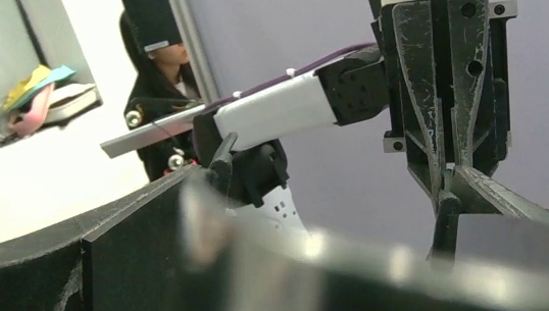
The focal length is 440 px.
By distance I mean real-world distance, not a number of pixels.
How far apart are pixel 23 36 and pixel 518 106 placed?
343.4 centimetres

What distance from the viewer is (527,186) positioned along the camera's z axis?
0.711 metres

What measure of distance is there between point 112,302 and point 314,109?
1.104ft

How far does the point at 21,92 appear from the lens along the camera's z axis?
305.6 centimetres

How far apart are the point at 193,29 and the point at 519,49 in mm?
564

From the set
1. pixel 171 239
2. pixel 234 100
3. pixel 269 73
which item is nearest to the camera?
pixel 171 239

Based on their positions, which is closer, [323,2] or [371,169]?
[323,2]

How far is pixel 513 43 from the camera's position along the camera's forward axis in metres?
0.627

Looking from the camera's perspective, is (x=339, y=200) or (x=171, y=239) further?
(x=339, y=200)

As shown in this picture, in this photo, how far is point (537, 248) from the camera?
7.8cm

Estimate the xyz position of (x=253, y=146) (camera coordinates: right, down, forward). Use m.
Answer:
(-0.022, -0.011, 0.524)

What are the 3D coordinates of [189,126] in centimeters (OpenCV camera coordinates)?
(-20.3, -7.2, 112.7)

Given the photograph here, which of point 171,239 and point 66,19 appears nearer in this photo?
point 171,239

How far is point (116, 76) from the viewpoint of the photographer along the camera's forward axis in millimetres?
3385

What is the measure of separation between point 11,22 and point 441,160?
3.639m

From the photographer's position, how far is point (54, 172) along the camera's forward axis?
241.1 centimetres

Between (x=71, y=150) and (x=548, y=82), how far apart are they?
8.402 ft

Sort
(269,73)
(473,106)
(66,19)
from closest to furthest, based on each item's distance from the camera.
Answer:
(473,106)
(269,73)
(66,19)

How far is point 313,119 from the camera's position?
0.430m

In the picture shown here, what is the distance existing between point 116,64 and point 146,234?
352.4 centimetres

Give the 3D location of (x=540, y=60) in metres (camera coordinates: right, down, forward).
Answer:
(0.410, -0.145, 0.621)

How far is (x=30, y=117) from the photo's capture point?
9.834ft

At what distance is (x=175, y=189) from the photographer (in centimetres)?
13.1
